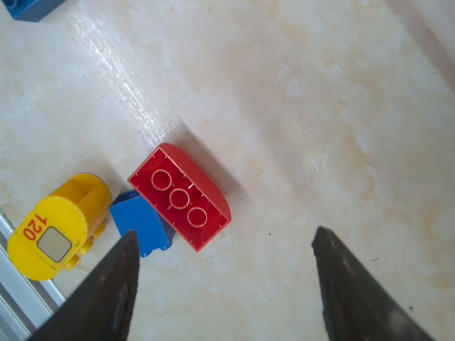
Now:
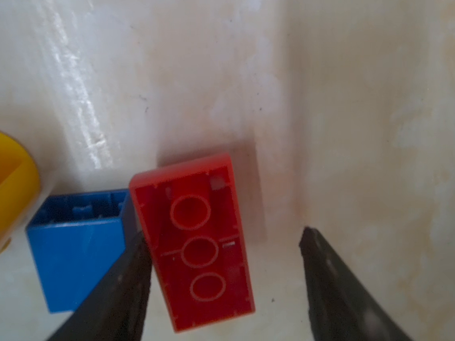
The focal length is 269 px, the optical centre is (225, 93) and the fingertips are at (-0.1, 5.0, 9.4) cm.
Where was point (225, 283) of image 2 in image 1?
[205, 211]
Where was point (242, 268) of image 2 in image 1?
[211, 202]
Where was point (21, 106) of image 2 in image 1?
[90, 157]
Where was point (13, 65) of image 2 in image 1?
[82, 139]
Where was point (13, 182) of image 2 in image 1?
[95, 193]
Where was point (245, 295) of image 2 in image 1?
[218, 212]
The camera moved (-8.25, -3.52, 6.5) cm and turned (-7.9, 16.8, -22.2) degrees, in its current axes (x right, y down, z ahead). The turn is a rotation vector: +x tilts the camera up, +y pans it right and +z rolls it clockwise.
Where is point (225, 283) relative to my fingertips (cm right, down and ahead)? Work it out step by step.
Match in image 1: (205, 211)
Lens distortion: small
With the camera's turn undone = (205, 211) rotated by (7.9, -16.8, 22.2) degrees = (87, 146)
Parallax in x = 87 - 225 = -138 px
Pixels from centre = 87 - 225 = -138 px
Depth = (focal length * move right - pixels from centre * move ahead) / parallax = (269 * (-8.25) - (-138) * 6.5) / (-138) = (-2219.25 - (-897)) / (-138) = -1322.25 / (-138) = 9.6 cm
Right of the camera: about 0.0 cm
Down from the camera: about 6.3 cm
From the fingertips = (right, down, depth) - fingertips = (0.0, 6.3, 9.6) - (-0.1, 5.0, 9.4) = (0.1, 1.3, 0.2) cm
Would the fingertips close on that exact spot? maybe
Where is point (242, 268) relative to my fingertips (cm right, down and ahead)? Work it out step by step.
Match in image 1: (211, 202)
Lens distortion: small
With the camera's turn undone = (211, 202) rotated by (7.9, -16.8, 22.2) degrees = (97, 139)
Parallax in x = 97 - 242 = -145 px
Pixels from centre = 97 - 225 = -128 px
Depth = (focal length * move right - pixels from centre * move ahead) / parallax = (269 * (-8.25) - (-128) * 6.5) / (-145) = (-2219.25 - (-832)) / (-145) = -1387.25 / (-145) = 9.6 cm
Right of the camera: about 0.6 cm
Down from the camera: about 5.9 cm
From the fingertips = (right, down, depth) - fingertips = (0.6, 5.9, 9.6) - (-0.1, 5.0, 9.4) = (0.7, 0.9, 0.2) cm
Would the fingertips close on that exact spot? yes
